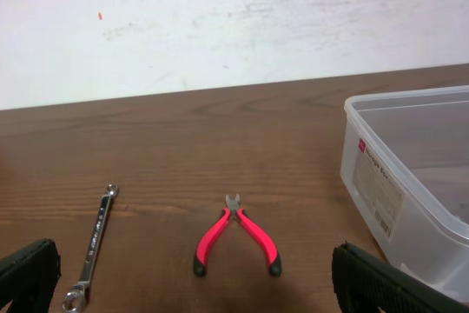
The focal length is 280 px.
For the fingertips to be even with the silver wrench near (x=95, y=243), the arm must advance 0.159 meters.
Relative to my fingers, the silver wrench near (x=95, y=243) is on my left.
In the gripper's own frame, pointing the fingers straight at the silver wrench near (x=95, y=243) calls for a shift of 0.109 meters left and 0.144 meters down.
